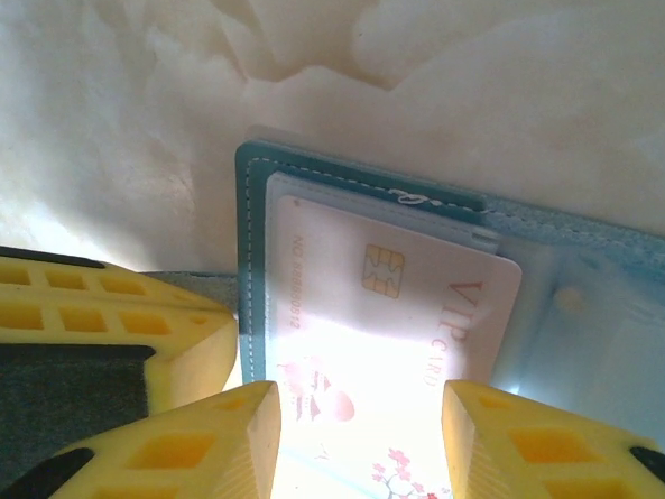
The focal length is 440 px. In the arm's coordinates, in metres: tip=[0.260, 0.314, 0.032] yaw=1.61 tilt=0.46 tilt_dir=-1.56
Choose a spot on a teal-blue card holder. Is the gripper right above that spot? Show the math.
Teal-blue card holder: at (251, 241)
Where the gripper would land: (390, 356)
Offset right in the image ≈ -0.039 m
Offset up in the image ≈ 0.023 m
Image right, in the arm's axes = (cos(yaw), sin(yaw)) = (cos(1.61), sin(1.61)) = (-0.039, 0.999)
Image up, in the arm's axes = (-sin(yaw), cos(yaw)) = (-0.999, -0.039)
Move = offset right × image right + offset up × image up = -0.039 × (-0.039, 0.999) + 0.023 × (-0.999, -0.039) = (-0.021, -0.040) m
Target = tip + move = (0.260, 0.314) + (-0.021, -0.040) = (0.239, 0.274) m
Length of the move = √((-0.021)² + (-0.040)²) = 0.045 m
Lined up (within 0.02 m)? 0.045 ≥ 0.02, so no
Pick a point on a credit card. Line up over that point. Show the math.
Credit card: at (394, 297)
Where the gripper would land: (390, 356)
Offset right in the image ≈ 0.001 m
Offset up in the image ≈ 0.017 m
Image right, in the arm's axes = (cos(yaw), sin(yaw)) = (cos(1.61), sin(1.61)) = (-0.039, 0.999)
Image up, in the arm's axes = (-sin(yaw), cos(yaw)) = (-0.999, -0.039)
Move = offset right × image right + offset up × image up = 0.001 × (-0.039, 0.999) + 0.017 × (-0.999, -0.039) = (-0.017, 0.000) m
Target = tip + move = (0.260, 0.314) + (-0.017, 0.000) = (0.243, 0.314) m
Length of the move = √((-0.017)² + 0.000²) = 0.017 m
Lined up before the move (within 0.02 m)? 0.017 < 0.02, so yes
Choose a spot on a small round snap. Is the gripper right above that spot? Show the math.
Small round snap: at (573, 297)
Where the gripper would land: (390, 356)
Offset right in the image ≈ 0.036 m
Offset up in the image ≈ 0.025 m
Image right, in the arm's axes = (cos(yaw), sin(yaw)) = (cos(1.61), sin(1.61)) = (-0.039, 0.999)
Image up, in the arm's axes = (-sin(yaw), cos(yaw)) = (-0.999, -0.039)
Move = offset right × image right + offset up × image up = 0.036 × (-0.039, 0.999) + 0.025 × (-0.999, -0.039) = (-0.026, 0.035) m
Target = tip + move = (0.260, 0.314) + (-0.026, 0.035) = (0.234, 0.349) m
Length of the move = √((-0.026)² + 0.035²) = 0.044 m
Lined up (within 0.02 m)? 0.044 ≥ 0.02, so no
